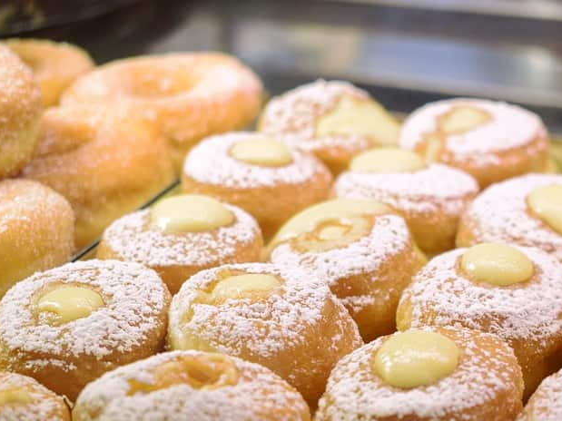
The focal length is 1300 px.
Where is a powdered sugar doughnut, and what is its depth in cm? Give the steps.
Pixel: (431, 405)
Opposite edges: (330, 379), (513, 417)
Apparent size = √((513 - 330)² + (417 - 379)²) = 187 px
True size ≈ 7.3 cm
Distance from the camera = focal length · true size / apparent size = 1300 · 7.3 / 187 = 50.7 cm
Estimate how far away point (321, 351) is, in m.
0.550
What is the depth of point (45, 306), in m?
0.544
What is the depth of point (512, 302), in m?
0.571
